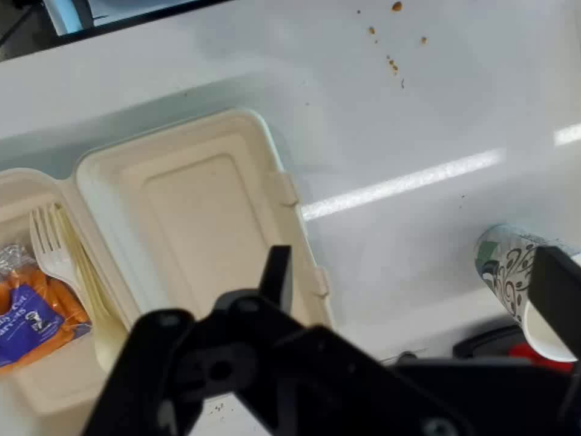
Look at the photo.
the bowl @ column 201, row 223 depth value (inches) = 14.9
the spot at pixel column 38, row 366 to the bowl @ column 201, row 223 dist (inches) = 8.0
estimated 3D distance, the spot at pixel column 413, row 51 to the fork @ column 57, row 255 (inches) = 12.9
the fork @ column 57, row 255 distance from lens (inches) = 14.4
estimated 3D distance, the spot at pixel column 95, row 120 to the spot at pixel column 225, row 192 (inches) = 4.4
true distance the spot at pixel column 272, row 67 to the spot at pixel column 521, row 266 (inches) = 9.7
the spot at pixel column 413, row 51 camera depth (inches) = 14.0
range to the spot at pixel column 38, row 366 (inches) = 16.4
